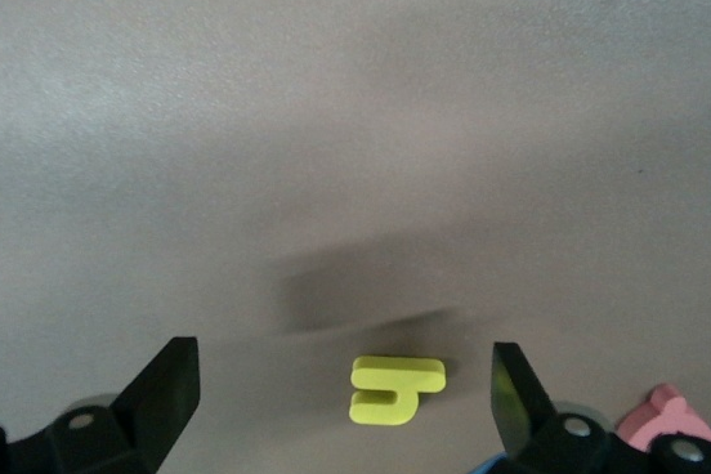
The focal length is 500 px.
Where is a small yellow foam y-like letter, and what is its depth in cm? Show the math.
Pixel: (389, 383)
Opposite edges: (396, 424), (399, 358)
Size in pixels = sqrt((399 - 396)^2 + (424 - 358)^2) = 66 px
True size: about 2.4 cm
Depth = focal length * true size / size in pixels = 500 * 2.4 / 66 = 18.2 cm
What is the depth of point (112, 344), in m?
0.184
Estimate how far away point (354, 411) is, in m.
0.181
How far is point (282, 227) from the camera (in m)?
0.173
